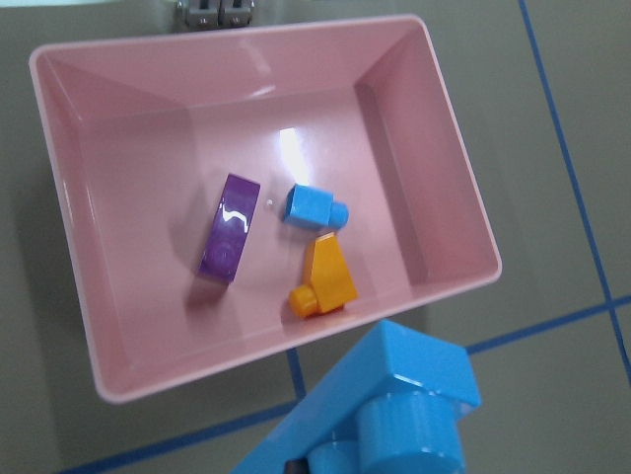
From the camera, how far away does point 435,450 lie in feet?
0.378

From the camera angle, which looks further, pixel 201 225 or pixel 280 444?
pixel 201 225

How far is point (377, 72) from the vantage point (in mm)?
488

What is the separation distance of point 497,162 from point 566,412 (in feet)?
0.956

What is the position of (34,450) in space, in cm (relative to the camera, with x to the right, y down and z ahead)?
(-22.0, 16.4, 35.5)

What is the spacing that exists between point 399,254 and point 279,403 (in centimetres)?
19.1

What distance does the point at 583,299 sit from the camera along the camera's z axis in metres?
0.542

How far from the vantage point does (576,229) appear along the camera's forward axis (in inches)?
21.99

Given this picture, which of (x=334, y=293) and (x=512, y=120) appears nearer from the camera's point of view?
(x=334, y=293)

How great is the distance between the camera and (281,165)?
0.461 meters

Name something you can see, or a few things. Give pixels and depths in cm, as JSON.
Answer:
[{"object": "held brick", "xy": [385, 415], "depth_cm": 12.4}, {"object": "box", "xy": [148, 217], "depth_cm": 41.3}]

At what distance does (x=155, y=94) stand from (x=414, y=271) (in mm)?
304

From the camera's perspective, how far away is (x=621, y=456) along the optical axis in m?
0.516

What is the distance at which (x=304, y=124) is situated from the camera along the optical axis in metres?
0.475

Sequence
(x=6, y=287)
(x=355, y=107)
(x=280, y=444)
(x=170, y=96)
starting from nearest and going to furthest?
(x=280, y=444)
(x=6, y=287)
(x=170, y=96)
(x=355, y=107)

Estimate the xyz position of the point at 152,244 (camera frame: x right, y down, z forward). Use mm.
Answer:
(-146, 4, 410)

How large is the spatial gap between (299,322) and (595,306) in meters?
0.368

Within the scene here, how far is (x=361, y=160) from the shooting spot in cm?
48.8
